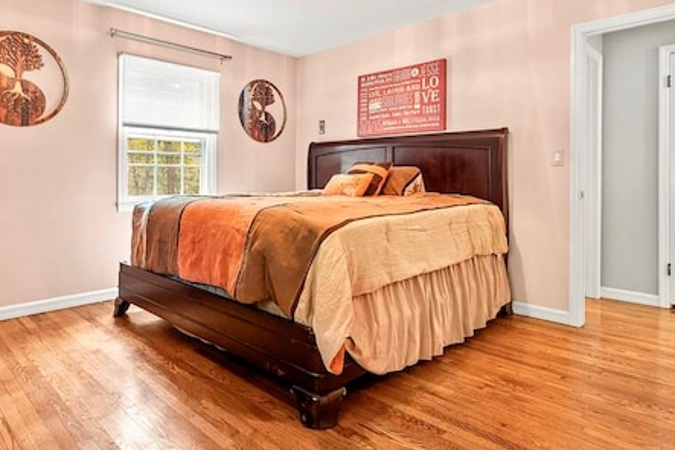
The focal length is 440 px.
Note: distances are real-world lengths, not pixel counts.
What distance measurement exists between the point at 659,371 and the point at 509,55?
2.26 m

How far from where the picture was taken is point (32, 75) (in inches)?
114

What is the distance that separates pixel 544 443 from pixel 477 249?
1401 millimetres

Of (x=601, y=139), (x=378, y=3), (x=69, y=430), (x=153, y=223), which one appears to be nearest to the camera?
(x=69, y=430)

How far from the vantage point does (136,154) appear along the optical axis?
359 cm

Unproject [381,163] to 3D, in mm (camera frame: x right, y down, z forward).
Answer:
(367, -546, 3968)

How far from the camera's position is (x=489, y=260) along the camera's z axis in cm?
331

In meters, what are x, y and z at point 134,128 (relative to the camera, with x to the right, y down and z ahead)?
(-1.73, -0.82, 3.53)

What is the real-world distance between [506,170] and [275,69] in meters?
2.61

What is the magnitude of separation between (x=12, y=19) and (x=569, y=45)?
3914 millimetres

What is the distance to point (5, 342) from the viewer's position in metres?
2.49

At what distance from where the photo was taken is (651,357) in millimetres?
2805

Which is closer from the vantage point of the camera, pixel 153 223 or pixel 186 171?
pixel 153 223

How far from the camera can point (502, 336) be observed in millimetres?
3102

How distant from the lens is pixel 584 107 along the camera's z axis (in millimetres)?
3261

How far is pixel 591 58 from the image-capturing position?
154 inches

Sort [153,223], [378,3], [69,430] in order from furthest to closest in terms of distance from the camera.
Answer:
[378,3]
[153,223]
[69,430]

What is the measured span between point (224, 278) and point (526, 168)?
2.44 metres

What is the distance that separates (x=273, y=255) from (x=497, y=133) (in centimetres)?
231

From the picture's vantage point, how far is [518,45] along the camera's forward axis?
3467 mm

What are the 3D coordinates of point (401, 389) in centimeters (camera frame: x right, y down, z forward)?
(29, 79, 226)

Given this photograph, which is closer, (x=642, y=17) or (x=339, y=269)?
(x=339, y=269)

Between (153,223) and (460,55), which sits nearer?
(153,223)
